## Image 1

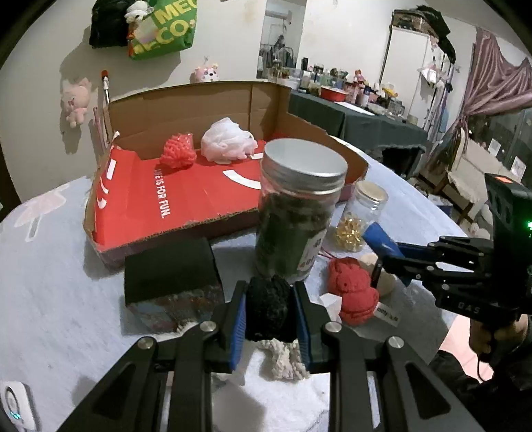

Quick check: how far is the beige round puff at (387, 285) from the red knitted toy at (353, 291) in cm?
~6.0 centimeters.
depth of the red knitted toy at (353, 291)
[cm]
~16.7 centimeters.
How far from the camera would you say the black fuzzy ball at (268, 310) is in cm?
~9.8 centimeters.
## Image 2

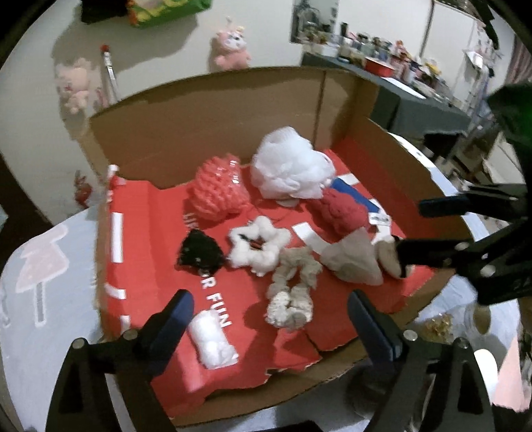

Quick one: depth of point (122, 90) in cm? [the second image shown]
~69.1 centimeters.
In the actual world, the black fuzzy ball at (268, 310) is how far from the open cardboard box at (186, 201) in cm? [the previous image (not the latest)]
~21.4 centimeters.
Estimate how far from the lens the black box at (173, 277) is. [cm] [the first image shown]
~12.2 centimeters.
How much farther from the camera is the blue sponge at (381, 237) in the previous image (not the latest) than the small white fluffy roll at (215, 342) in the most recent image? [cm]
3.5 centimeters.
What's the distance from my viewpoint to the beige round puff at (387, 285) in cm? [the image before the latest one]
~19.3 centimeters.
